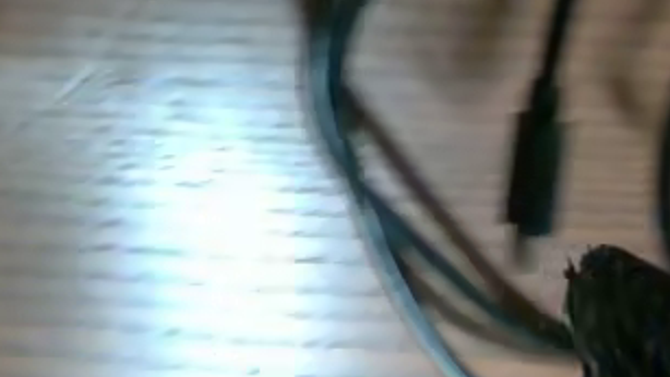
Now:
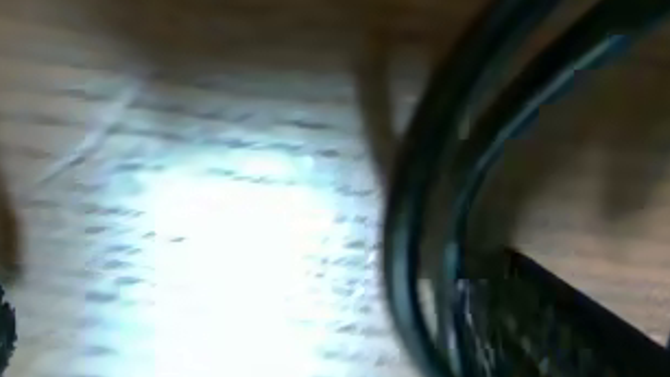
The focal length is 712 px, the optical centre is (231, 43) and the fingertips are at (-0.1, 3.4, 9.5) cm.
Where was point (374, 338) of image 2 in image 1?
[307, 195]
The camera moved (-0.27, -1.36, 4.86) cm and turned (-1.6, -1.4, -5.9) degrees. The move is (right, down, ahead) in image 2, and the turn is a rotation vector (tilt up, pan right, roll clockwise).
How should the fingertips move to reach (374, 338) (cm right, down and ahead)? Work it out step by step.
In image 1: (307, 195)
Lens distortion: small
Without the rotation = (307, 195) rotated by (1.6, 1.4, 5.9) degrees = (309, 183)
Disparity in y = 183 - 338 = -155 px
Pixels from centre = 183 - 43 = 140 px
Depth = (focal length * move down - pixels from centre * move ahead) / disparity = (712 * (-1.36) - 140 * 4.86) / (-155) = (-968.32 - 680.4) / (-155) = -1648.72 / (-155) = 10.6 cm
Right of the camera = (x - centre x) * depth / focal length = (374 - 231) * 10.6 / 712 = 2.1 cm
Down from the camera = (y - centre y) * depth / focal length = (338 - 43) * 10.6 / 712 = 4.4 cm
From the fingertips = (right, down, depth) - fingertips = (2.1, 4.4, 10.6) - (-0.1, 3.4, 9.5) = (2.2, 1.0, 1.1) cm
Would closing now pinch that exact spot? maybe
